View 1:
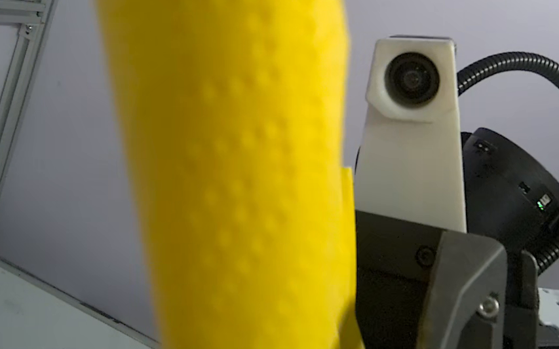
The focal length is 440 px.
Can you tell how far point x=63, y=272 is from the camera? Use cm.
80.3 cm
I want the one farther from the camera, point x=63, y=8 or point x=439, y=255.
point x=63, y=8
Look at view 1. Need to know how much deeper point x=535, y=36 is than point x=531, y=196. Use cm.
37.0 cm
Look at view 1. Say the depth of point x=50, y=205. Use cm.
77.2 cm
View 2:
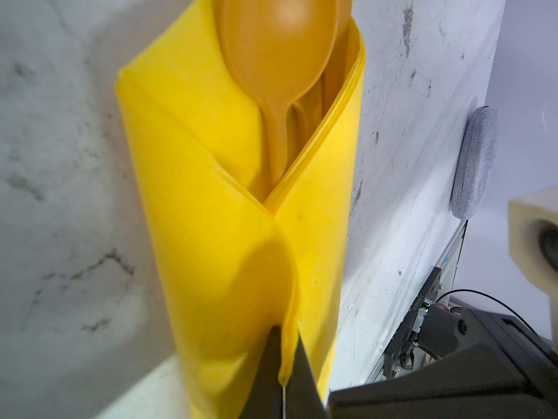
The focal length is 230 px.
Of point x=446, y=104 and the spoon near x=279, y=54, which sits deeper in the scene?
point x=446, y=104
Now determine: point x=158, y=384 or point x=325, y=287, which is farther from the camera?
point x=325, y=287
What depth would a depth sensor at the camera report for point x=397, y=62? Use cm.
15.5 cm
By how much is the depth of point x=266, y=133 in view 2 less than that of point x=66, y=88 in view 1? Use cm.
62.7 cm
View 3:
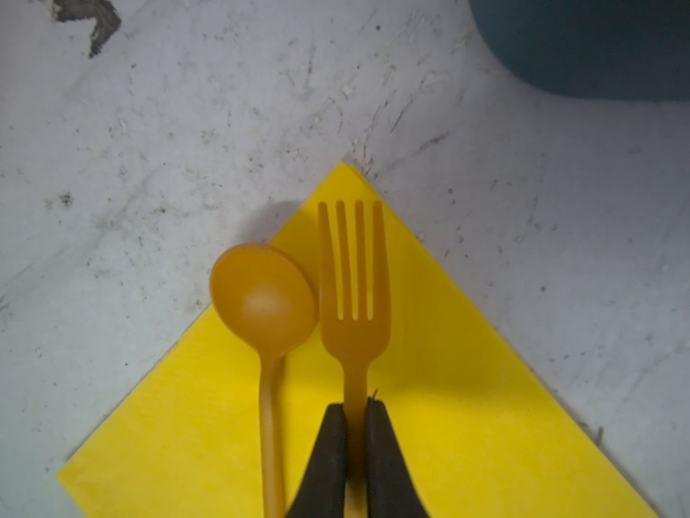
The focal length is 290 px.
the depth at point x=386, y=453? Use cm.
7.1 cm
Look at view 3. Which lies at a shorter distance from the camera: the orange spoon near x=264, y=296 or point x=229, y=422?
the orange spoon near x=264, y=296
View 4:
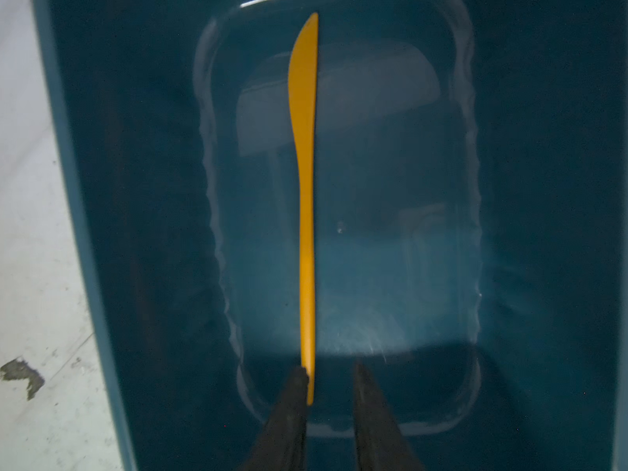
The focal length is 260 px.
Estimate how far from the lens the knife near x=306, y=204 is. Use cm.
13.7 cm
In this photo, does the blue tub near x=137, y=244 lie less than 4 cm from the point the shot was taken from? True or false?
false
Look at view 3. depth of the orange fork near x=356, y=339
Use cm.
8.9 cm
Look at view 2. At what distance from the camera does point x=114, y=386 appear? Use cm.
7.9 cm
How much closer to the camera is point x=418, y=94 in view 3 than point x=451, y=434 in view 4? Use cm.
3.4 cm
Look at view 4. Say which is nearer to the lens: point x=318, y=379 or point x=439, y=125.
point x=439, y=125
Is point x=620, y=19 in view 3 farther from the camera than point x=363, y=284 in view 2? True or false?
false
